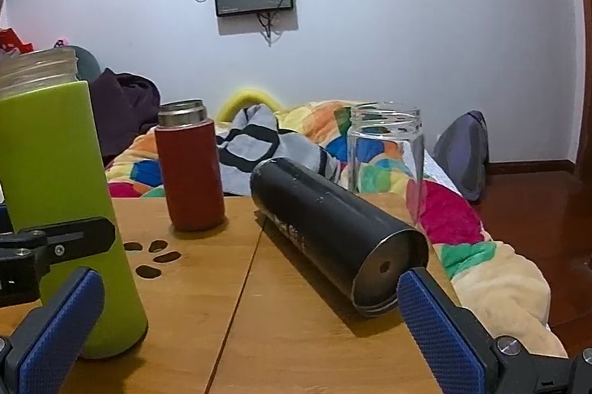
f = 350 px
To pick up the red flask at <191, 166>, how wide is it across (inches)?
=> 2.3in
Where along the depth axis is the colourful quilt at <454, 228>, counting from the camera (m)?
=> 0.480m
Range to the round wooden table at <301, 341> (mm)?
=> 199mm
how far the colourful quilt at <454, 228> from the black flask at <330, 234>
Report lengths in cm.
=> 37.5cm
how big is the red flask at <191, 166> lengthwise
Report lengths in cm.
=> 13.3cm
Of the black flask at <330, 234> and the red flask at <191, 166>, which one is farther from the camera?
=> the red flask
